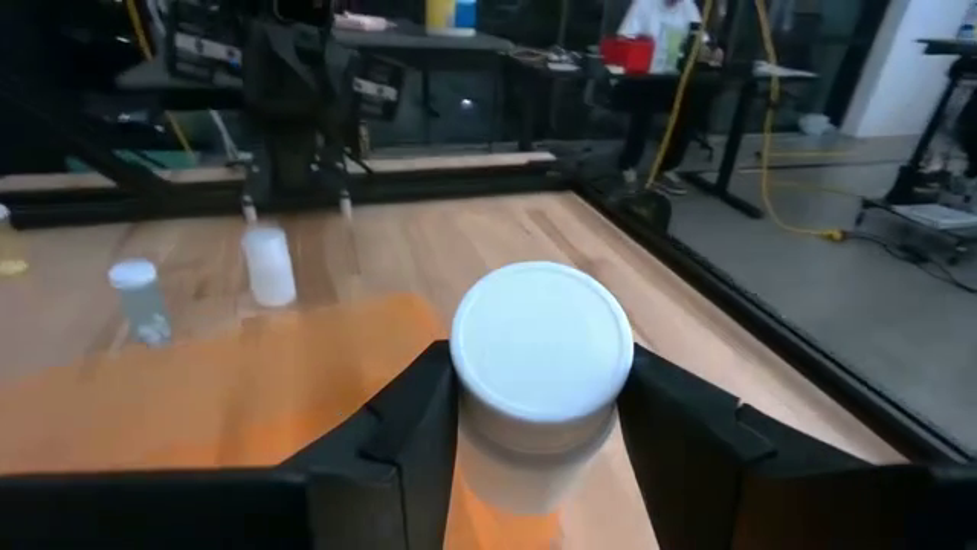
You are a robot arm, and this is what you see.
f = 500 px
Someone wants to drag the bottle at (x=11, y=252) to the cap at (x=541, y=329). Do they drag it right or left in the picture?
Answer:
Right
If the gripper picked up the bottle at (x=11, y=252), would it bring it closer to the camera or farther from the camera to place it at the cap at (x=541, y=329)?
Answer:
Closer
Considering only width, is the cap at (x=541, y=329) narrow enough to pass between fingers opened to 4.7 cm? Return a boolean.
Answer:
True
